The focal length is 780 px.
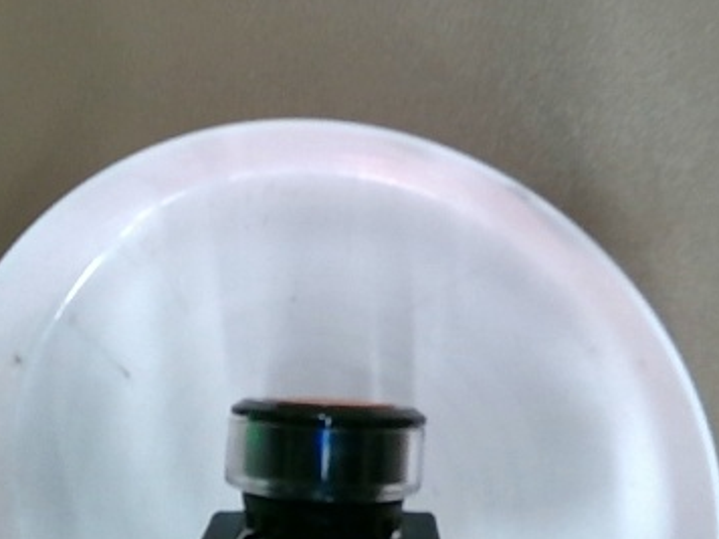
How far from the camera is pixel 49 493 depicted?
19.9cm

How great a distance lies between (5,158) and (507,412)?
14.1 cm

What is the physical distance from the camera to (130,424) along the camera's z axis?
195 millimetres

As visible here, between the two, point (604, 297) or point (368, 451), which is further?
point (604, 297)

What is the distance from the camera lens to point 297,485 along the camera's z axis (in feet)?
0.44

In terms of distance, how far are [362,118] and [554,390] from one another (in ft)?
0.25

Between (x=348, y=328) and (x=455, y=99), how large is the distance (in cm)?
5.9

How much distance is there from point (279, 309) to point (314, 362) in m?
0.01

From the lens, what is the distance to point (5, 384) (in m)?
0.20

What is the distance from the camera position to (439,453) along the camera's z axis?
0.598 feet

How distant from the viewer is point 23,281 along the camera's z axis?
18.8cm

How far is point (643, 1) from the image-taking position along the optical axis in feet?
0.57

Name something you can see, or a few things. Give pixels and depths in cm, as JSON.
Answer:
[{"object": "orange switch", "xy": [324, 477], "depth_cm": 13.4}]

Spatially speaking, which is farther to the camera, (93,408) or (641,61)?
(93,408)

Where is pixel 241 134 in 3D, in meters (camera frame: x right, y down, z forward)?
(-0.026, -0.030, 0.174)

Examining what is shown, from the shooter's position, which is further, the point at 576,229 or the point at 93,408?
the point at 93,408

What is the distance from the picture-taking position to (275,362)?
188 millimetres

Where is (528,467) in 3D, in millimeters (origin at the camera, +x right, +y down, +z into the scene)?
(39, 46, 178)
